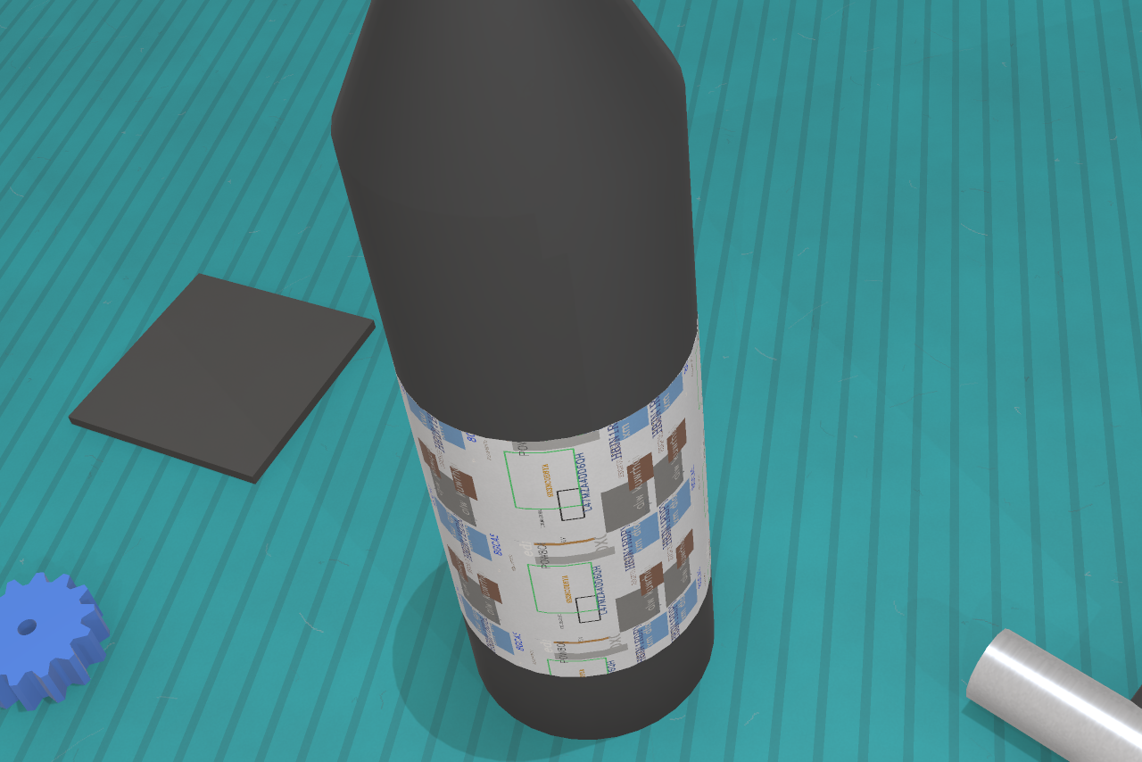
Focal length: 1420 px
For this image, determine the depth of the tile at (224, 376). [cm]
~62.3 centimetres
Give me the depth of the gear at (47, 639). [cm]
~51.8 centimetres
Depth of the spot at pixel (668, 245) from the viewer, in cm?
~35.4 centimetres
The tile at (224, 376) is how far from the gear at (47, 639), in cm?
~14.7 centimetres
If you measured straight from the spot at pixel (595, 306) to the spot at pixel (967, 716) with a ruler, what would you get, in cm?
~22.6 centimetres
